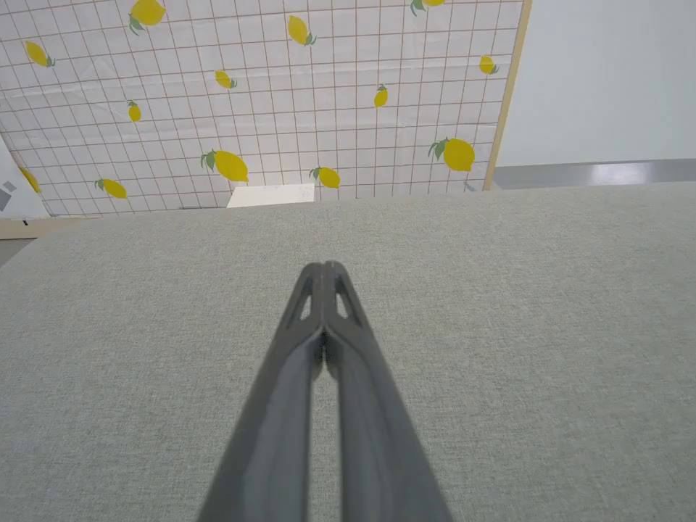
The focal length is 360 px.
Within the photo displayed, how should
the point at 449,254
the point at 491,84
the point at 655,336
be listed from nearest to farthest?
the point at 655,336
the point at 449,254
the point at 491,84

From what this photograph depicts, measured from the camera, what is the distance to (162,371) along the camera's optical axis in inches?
10.07

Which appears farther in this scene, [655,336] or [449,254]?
[449,254]

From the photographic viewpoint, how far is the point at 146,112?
2.667 feet

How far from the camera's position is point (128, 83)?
76.8 centimetres

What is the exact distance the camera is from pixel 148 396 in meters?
0.241

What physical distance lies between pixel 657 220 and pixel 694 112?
1057 mm

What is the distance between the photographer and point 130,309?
0.306 metres

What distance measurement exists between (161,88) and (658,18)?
4.145ft

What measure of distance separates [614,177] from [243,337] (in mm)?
1362

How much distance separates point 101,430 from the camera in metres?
0.223

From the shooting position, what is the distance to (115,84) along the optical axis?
766mm

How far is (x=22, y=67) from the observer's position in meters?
0.717

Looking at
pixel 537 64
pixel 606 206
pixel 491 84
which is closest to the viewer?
pixel 606 206

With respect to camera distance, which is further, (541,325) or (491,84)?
(491,84)

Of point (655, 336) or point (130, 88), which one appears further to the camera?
point (130, 88)

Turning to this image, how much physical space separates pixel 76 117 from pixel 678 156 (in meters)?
1.770

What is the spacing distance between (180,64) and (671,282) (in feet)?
2.990

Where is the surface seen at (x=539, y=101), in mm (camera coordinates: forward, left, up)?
(1039, -541, 455)

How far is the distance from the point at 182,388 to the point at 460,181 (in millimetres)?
908

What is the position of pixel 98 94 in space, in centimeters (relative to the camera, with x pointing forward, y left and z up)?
(77.7, 60.0, 40.3)

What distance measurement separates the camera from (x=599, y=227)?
1.284 ft

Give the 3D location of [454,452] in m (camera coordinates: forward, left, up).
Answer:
(0.218, -0.062, -0.112)
